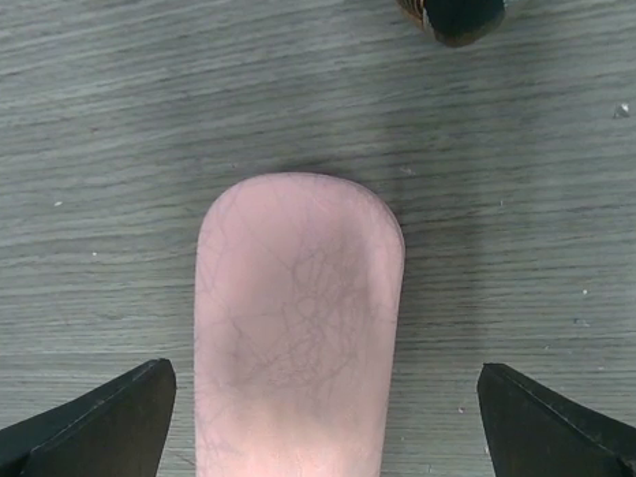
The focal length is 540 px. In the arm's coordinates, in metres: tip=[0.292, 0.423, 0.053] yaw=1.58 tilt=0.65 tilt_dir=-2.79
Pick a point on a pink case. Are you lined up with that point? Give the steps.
Pink case: at (299, 455)
Where the gripper would land if lowered straight down: (327, 371)
Error right in the image ≈ -0.008 m
Error up in the image ≈ -0.027 m
Image right, in the arm's axes = (cos(yaw), sin(yaw)) = (cos(1.58), sin(1.58)) = (-0.009, 1.000)
Image up, in the arm's axes = (-sin(yaw), cos(yaw)) = (-1.000, -0.009)
Move = error right * image right + error up * image up = -0.008 * (-0.009, 1.000) + (-0.027) * (-1.000, -0.009) = (0.027, -0.008) m
Target = tip + move = (0.292, 0.423) + (0.027, -0.008) = (0.319, 0.415) m
Distance to move = sqrt(0.027^2 + (-0.008)^2) = 0.028 m
Lined up (within 0.02 m)? 0.028 >= 0.02, so no
